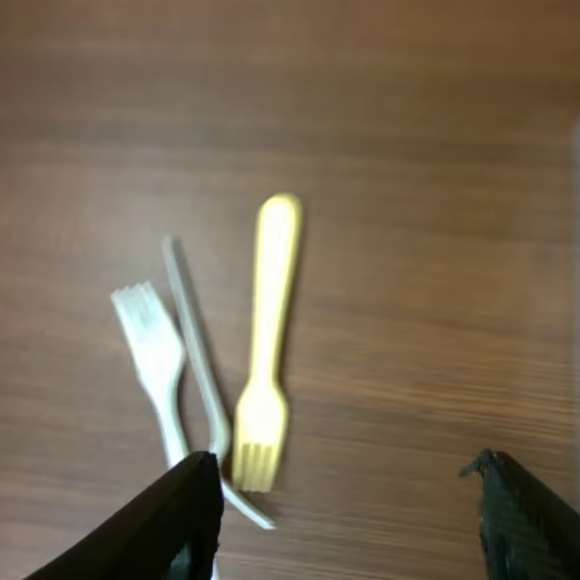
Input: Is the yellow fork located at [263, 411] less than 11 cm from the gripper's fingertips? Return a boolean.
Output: False
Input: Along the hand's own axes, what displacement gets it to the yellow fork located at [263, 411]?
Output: Left: 5.0 cm; down: 11.3 cm; forward: 15.8 cm
